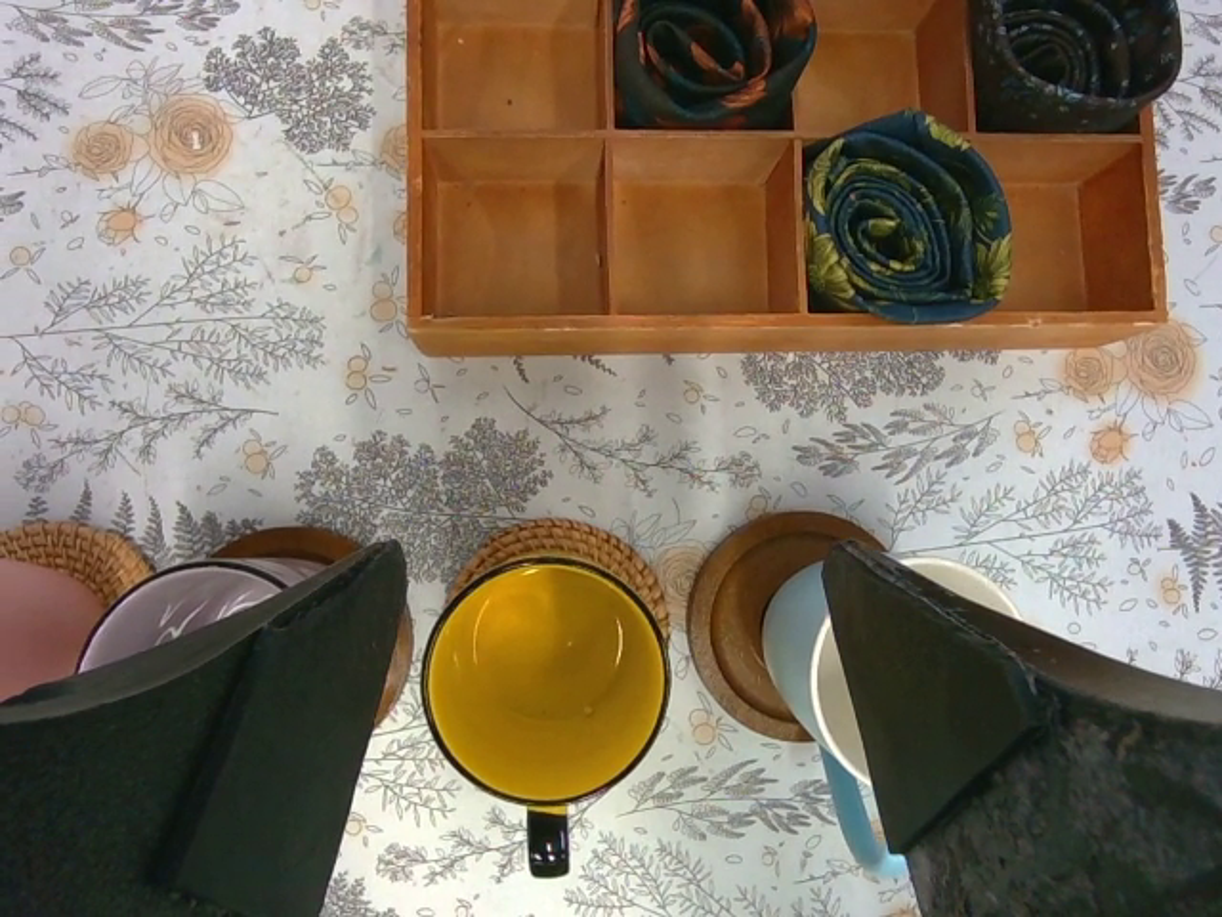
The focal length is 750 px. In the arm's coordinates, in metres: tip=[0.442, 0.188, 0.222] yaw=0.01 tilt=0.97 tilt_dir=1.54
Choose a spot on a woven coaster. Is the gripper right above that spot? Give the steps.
Woven coaster: at (569, 539)
Where the gripper would land: (592, 550)
Error right in the image: about -0.010 m
Error up in the image: about 0.005 m
Image right, in the arm's axes = (cos(yaw), sin(yaw)) = (cos(0.01), sin(0.01)) = (1.000, 0.010)
Image up, in the arm's axes = (-sin(yaw), cos(yaw)) = (-0.010, 1.000)
Move = error right * image right + error up * image up = -0.010 * (1.000, 0.010) + 0.005 * (-0.010, 1.000) = (-0.010, 0.005) m
Target = tip + move = (0.442, 0.188) + (-0.010, 0.005) = (0.432, 0.193) m
Distance to move = sqrt((-0.010)^2 + 0.005^2) = 0.011 m
Lined up (within 0.02 m)? 0.011 < 0.02, so yes
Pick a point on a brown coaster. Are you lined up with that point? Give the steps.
Brown coaster: at (745, 572)
Where the gripper would land: (592, 550)
Error right in the image: about 0.073 m
Error up in the image: about -0.011 m
Image right, in the arm's axes = (cos(yaw), sin(yaw)) = (cos(0.01), sin(0.01)) = (1.000, 0.010)
Image up, in the arm's axes = (-sin(yaw), cos(yaw)) = (-0.010, 1.000)
Move = error right * image right + error up * image up = 0.073 * (1.000, 0.010) + (-0.011) * (-0.010, 1.000) = (0.073, -0.010) m
Target = tip + move = (0.442, 0.188) + (0.073, -0.010) = (0.515, 0.178) m
Distance to move = sqrt(0.073^2 + (-0.010)^2) = 0.074 m
Lined up (within 0.02 m)? 0.074 >= 0.02, so no
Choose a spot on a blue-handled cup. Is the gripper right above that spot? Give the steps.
Blue-handled cup: at (799, 640)
Where the gripper would land: (592, 550)
Error right in the image: about 0.073 m
Error up in the image: about -0.032 m
Image right, in the arm's axes = (cos(yaw), sin(yaw)) = (cos(0.01), sin(0.01)) = (1.000, 0.010)
Image up, in the arm's axes = (-sin(yaw), cos(yaw)) = (-0.010, 1.000)
Move = error right * image right + error up * image up = 0.073 * (1.000, 0.010) + (-0.032) * (-0.010, 1.000) = (0.073, -0.031) m
Target = tip + move = (0.442, 0.188) + (0.073, -0.031) = (0.515, 0.157) m
Distance to move = sqrt(0.073^2 + (-0.031)^2) = 0.079 m
Lined up (within 0.02 m)? 0.079 >= 0.02, so no
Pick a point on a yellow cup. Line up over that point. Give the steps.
Yellow cup: at (545, 679)
Where the gripper would land: (592, 550)
Error right in the image: about -0.022 m
Error up in the image: about -0.059 m
Image right, in the arm's axes = (cos(yaw), sin(yaw)) = (cos(0.01), sin(0.01)) = (1.000, 0.010)
Image up, in the arm's axes = (-sin(yaw), cos(yaw)) = (-0.010, 1.000)
Move = error right * image right + error up * image up = -0.022 * (1.000, 0.010) + (-0.059) * (-0.010, 1.000) = (-0.021, -0.059) m
Target = tip + move = (0.442, 0.188) + (-0.021, -0.059) = (0.421, 0.129) m
Distance to move = sqrt((-0.021)^2 + (-0.059)^2) = 0.063 m
Lined up already (within 0.02 m)? 0.063 >= 0.02, so no
